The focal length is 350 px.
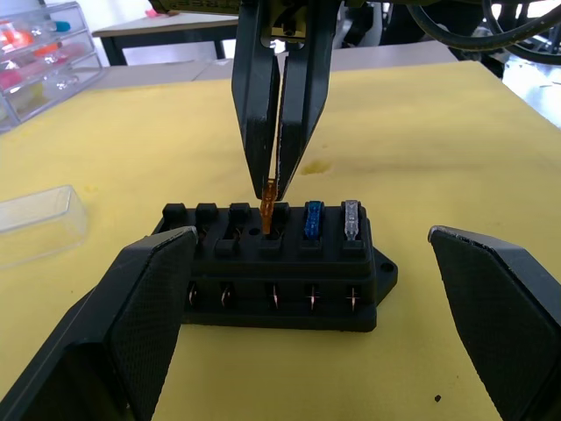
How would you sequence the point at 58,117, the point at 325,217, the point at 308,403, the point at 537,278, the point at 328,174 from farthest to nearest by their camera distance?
the point at 58,117
the point at 328,174
the point at 325,217
the point at 308,403
the point at 537,278

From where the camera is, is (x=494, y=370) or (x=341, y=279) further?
(x=341, y=279)

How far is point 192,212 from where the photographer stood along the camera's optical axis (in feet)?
0.49

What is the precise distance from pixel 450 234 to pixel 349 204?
0.05 m

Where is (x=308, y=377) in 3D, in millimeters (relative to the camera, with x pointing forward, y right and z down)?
(116, 10, 57)

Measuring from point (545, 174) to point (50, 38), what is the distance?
2.072 feet

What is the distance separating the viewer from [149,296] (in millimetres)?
69

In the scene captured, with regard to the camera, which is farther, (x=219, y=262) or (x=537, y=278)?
(x=219, y=262)

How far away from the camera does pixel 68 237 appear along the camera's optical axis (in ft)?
0.65

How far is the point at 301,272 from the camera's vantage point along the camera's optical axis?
122 mm

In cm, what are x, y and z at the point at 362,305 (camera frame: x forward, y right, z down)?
(12.4, 3.1, 3.5)

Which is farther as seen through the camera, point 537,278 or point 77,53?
point 77,53

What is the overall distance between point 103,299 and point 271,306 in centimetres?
7.6

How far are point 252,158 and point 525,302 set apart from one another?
0.09 meters

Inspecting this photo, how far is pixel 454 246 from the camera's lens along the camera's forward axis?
0.289 feet

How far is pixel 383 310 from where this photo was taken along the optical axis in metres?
0.14

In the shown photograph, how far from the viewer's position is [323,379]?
11.4cm

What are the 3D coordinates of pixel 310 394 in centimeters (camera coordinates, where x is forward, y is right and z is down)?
(11.0, 1.1, 6.0)

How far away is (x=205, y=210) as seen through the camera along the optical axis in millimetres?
146

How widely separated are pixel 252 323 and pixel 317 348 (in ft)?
0.09

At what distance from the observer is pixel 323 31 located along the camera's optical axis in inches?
4.48

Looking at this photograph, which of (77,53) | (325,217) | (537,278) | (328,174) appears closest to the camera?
(537,278)

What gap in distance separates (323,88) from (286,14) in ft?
0.11
